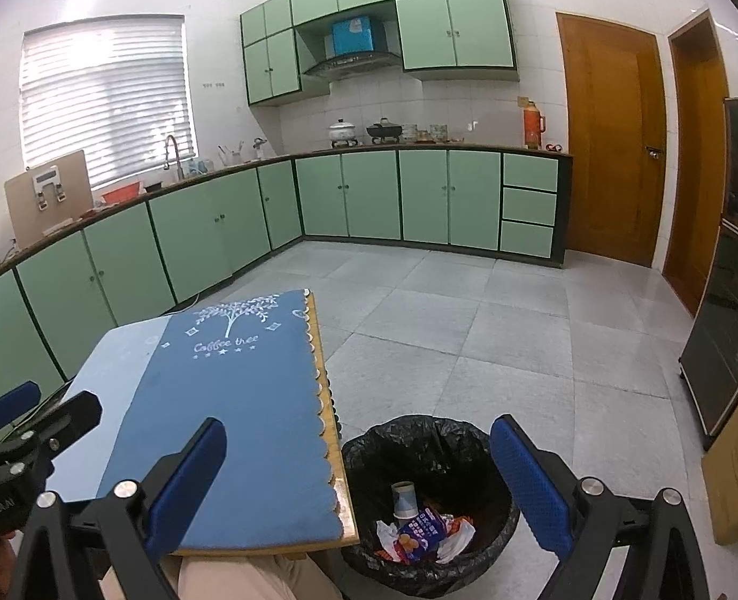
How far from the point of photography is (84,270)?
123.2 cm

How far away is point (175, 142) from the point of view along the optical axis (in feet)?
6.335

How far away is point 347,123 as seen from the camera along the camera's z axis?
250.5cm

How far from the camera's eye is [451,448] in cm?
59.6

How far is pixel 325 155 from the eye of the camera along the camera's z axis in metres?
2.454

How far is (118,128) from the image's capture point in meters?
1.591

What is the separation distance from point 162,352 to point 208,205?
66.23 inches

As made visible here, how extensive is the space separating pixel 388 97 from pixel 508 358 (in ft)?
7.871

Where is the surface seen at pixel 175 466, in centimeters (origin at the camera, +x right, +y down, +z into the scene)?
(-5.7, 4.8, 7.5)

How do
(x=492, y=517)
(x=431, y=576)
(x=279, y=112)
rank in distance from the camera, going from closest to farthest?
(x=431, y=576), (x=492, y=517), (x=279, y=112)

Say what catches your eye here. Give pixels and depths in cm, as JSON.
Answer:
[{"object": "printed snack wrapper", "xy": [420, 536], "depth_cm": 54.4}, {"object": "paper cup", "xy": [404, 498], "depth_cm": 61.0}, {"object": "black-lined trash bin", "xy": [427, 452], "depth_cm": 60.4}]

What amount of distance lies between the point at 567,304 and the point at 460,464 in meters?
1.404

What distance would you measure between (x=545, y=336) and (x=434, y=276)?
81.2cm

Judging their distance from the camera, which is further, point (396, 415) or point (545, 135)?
point (545, 135)

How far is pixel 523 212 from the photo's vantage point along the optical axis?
1969 millimetres

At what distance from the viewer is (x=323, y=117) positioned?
2.841 meters

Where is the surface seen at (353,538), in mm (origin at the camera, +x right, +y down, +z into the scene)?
(-13, 234, 262)

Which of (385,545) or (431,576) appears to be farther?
(385,545)
